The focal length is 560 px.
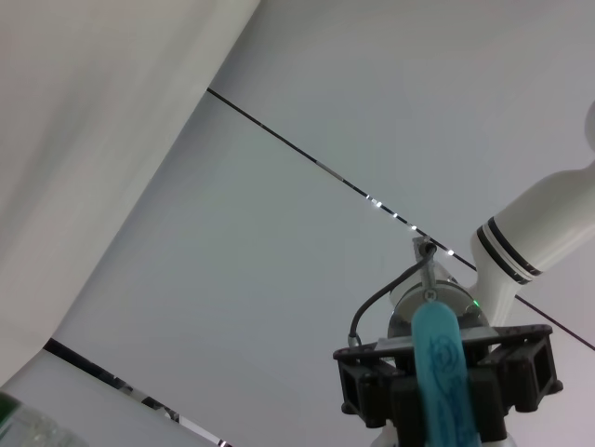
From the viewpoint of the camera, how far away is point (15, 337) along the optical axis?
1.889 ft

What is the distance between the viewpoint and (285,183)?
2.508 ft

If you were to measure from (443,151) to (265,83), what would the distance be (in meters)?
0.25

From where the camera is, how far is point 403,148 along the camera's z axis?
2.473 ft

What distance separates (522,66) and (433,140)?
0.14 m

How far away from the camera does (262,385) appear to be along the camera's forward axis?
799 millimetres

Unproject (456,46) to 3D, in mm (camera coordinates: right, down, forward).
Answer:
(197, -229, 730)

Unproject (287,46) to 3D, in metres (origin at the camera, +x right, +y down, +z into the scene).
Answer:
(-0.021, -0.231, 0.731)

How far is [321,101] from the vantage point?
29.29 inches

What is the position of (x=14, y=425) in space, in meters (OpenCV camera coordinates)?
(-0.112, 0.077, 0.219)

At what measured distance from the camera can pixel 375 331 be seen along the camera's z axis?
2.600 feet

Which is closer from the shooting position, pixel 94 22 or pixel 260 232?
pixel 94 22

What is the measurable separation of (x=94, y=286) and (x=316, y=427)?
36.9 cm

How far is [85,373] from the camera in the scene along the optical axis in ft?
2.55

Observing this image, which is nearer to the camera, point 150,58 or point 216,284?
point 150,58

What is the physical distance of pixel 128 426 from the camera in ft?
2.41

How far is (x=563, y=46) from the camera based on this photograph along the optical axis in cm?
72.9

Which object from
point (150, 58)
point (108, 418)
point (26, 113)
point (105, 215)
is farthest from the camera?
point (108, 418)

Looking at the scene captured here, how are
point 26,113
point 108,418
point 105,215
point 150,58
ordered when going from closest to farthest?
1. point 26,113
2. point 150,58
3. point 105,215
4. point 108,418

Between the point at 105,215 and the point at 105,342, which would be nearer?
the point at 105,215

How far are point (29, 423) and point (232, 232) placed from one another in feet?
1.82

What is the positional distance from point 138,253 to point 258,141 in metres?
0.23

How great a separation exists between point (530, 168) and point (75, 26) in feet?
2.07
